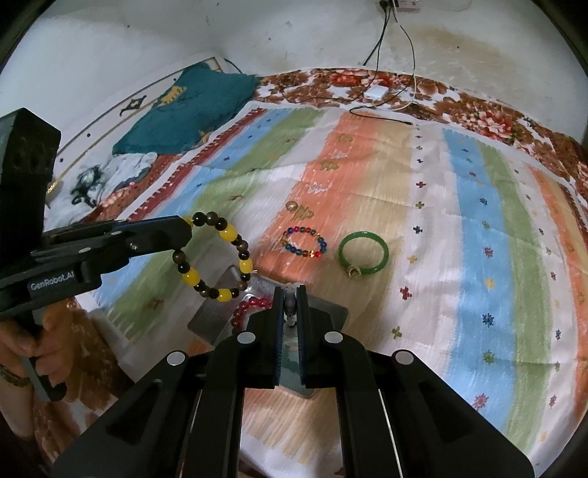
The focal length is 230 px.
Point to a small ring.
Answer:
[292,206]

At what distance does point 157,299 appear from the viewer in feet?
0.986

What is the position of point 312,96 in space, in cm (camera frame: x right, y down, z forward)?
(7.6, -55.6, 74.2)

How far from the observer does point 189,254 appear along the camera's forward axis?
0.343m

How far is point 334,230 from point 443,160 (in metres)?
0.347

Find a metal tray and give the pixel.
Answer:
(323, 307)

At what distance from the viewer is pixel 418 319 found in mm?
234

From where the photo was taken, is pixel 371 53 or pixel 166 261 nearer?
pixel 166 261

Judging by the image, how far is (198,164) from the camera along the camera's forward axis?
1.804 feet

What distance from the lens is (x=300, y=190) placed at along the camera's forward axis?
41.6 centimetres

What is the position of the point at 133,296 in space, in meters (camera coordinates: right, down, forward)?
(-0.270, 0.094, 0.305)

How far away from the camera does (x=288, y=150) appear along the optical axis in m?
0.512

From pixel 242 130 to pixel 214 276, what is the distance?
1.720 ft

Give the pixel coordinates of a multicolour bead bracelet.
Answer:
(304, 242)

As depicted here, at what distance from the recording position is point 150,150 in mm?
628

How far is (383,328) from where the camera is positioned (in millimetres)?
237

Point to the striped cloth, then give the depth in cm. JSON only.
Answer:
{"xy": [478, 221], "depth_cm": 30.2}

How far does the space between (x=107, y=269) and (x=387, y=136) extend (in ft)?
2.024

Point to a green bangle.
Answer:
[363, 252]

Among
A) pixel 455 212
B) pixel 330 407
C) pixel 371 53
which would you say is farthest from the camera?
pixel 371 53

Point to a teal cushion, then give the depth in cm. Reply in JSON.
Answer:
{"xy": [191, 110], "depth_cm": 64.5}

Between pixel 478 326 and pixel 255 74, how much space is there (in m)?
1.372

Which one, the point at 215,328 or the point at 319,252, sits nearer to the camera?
the point at 215,328
